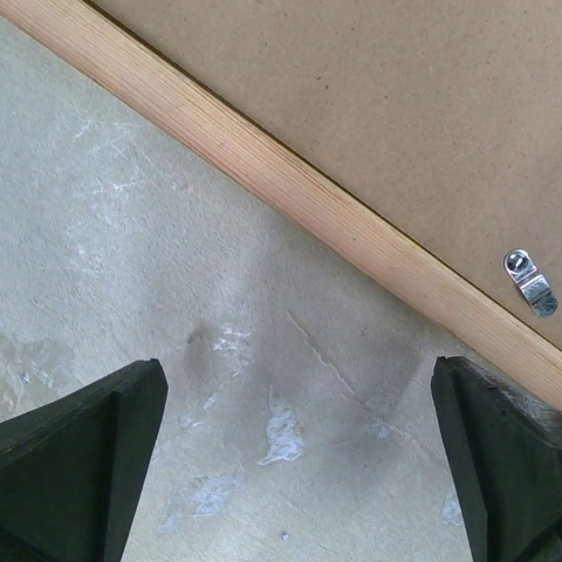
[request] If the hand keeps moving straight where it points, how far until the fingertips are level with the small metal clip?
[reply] 0.8 in
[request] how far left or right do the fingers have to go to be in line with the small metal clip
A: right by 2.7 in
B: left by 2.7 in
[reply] A
